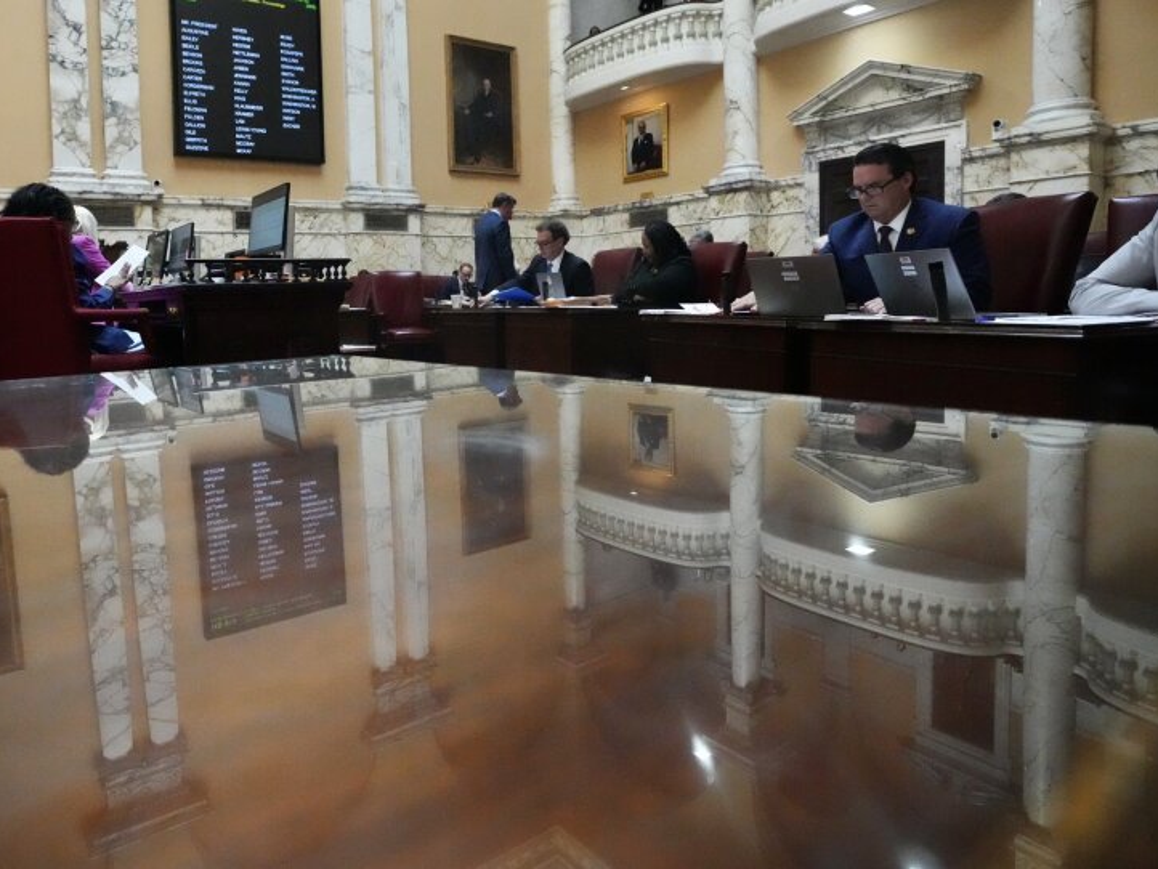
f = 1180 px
The laptop computer seen at <918, 284>: how long? Reply in plain English. -> 0.35 m.
